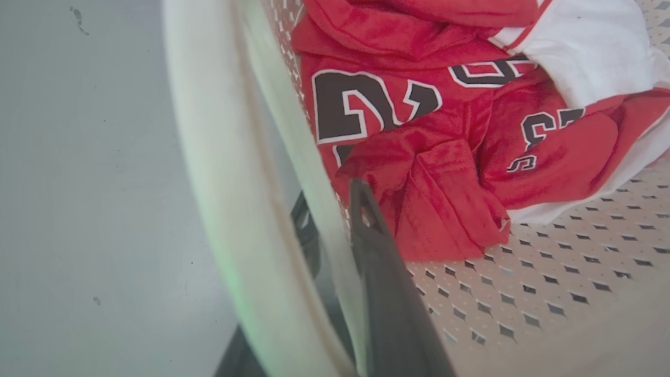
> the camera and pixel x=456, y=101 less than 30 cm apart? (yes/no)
yes
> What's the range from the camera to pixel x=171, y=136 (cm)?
around 43.9 cm
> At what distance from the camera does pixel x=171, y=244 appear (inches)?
around 18.5 in
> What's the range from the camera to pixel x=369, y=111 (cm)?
around 17.8 cm
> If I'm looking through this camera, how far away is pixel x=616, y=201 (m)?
around 0.213 m
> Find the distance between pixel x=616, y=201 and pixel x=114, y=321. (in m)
around 0.651 m
